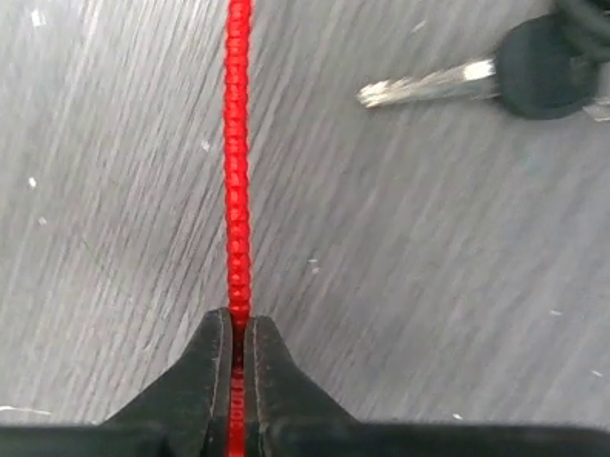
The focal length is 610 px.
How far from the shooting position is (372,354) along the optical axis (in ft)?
0.634

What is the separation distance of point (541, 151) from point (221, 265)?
0.322 ft

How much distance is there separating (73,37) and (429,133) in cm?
10.2

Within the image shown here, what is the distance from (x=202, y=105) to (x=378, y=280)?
0.242 feet

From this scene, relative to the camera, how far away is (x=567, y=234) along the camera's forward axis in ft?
0.617

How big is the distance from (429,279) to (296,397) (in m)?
0.105

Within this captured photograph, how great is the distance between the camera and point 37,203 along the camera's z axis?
0.171m

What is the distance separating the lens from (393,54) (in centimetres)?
16.9

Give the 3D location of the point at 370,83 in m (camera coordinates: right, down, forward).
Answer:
(0.018, -0.040, 0.171)

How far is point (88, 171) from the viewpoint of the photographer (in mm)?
170

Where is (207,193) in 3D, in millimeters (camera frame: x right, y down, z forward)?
(-29, -10, 175)

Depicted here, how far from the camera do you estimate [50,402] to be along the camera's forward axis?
0.618 ft

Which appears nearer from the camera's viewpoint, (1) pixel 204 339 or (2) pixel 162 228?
(1) pixel 204 339

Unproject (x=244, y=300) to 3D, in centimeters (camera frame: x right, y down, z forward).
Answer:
(-1.4, 1.7, 13.9)

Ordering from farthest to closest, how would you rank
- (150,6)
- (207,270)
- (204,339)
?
(207,270) > (150,6) > (204,339)

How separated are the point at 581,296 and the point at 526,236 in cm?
2.8

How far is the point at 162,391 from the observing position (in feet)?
0.301

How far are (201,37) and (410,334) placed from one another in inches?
4.27

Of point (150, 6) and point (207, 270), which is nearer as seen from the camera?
point (150, 6)

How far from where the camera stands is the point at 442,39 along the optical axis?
17.0 cm

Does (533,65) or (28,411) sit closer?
(533,65)

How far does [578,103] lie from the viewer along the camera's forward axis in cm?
16.7

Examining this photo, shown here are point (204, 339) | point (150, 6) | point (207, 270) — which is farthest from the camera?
point (207, 270)
